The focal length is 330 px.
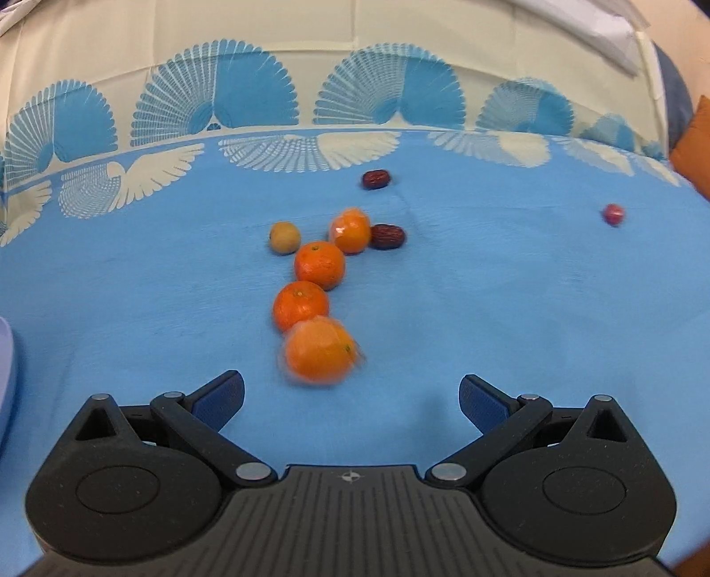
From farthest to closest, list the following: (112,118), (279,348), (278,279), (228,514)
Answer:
(112,118), (278,279), (279,348), (228,514)

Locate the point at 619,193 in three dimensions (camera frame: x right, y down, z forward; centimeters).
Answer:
(45.9, -18.0, 41.2)

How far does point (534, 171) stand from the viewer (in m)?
0.421

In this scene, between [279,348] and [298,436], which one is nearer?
[298,436]

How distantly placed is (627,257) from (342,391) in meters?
0.353

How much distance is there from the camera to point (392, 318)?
21.9 centimetres

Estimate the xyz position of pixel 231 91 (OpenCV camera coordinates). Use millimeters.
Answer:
(-186, -319, 417)

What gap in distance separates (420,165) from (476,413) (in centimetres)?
35.7

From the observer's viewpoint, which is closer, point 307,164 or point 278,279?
point 278,279

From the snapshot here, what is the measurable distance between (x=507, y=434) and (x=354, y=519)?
4.4 cm

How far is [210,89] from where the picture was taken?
0.405 metres

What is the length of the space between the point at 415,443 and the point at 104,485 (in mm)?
145

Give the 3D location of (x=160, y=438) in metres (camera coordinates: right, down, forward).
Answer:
(-0.054, 0.040, 0.077)

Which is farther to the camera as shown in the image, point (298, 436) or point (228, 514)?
point (298, 436)

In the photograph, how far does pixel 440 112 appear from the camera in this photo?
511mm

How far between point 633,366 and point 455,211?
22.5 centimetres

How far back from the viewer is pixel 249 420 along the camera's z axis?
16.6 cm

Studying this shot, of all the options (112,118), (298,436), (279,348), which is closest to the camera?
(298,436)

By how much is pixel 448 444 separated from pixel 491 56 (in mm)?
638

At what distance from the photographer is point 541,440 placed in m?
0.076

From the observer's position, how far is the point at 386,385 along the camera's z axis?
18.3cm

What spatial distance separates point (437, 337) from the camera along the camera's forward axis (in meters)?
0.207

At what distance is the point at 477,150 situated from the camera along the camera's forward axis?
0.454 meters
